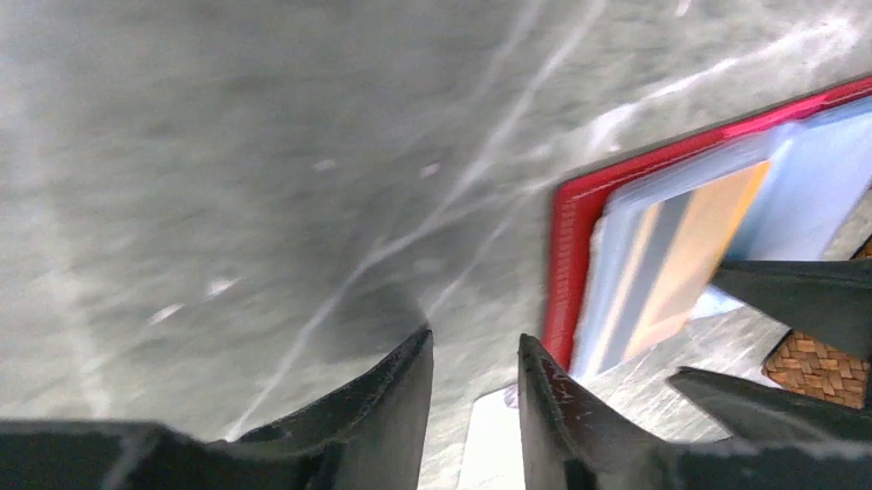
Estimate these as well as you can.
- jaw tip to the brown woven basket @ (x=815, y=371) distance: 27.9 cm
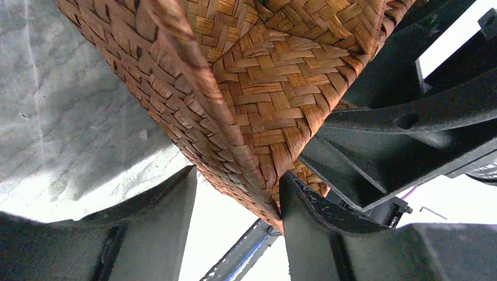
- jaw tip to the woven basket @ (x=238, y=69) distance: 5.9 cm
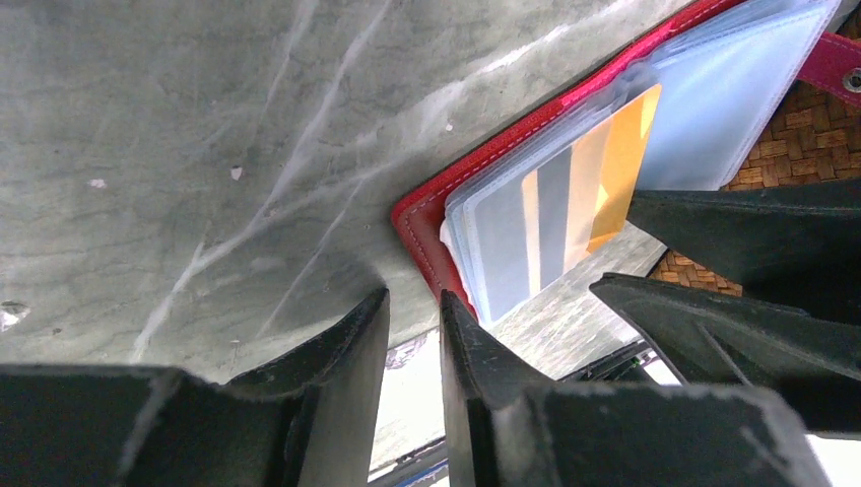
- jaw tip to the brown woven basket @ (x=805, y=152) distance: 23.2 cm
